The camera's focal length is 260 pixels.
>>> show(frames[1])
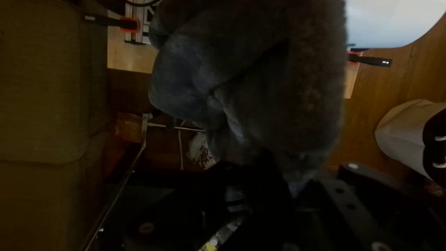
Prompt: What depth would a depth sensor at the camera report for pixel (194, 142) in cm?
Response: Depth: 144.7cm.

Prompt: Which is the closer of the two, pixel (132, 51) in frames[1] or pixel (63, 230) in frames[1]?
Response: Pretty sure it's pixel (132, 51) in frames[1].

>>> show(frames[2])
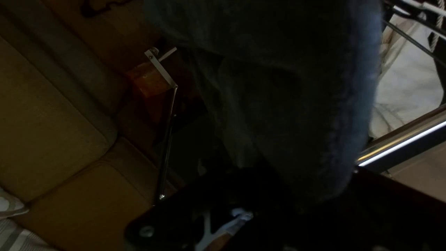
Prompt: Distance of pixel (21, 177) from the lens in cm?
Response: 79.8cm or so.

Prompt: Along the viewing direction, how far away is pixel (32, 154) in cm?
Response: Somewhere near 76.2cm.

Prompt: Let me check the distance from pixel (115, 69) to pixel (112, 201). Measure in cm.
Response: The distance is about 59.0cm.

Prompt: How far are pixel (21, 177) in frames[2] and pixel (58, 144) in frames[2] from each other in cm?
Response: I'd say 18.0cm.

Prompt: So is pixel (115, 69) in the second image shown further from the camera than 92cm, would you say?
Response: yes

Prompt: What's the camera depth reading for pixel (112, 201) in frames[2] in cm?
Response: Somewhere near 89.9cm.

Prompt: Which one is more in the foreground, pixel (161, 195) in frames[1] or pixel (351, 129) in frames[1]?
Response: pixel (161, 195) in frames[1]

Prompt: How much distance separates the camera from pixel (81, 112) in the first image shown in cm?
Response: About 95.1cm.

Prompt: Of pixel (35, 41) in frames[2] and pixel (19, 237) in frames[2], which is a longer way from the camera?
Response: Pixel (19, 237) in frames[2] is the farther one.

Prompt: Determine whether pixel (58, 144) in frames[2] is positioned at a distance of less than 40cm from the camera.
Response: no

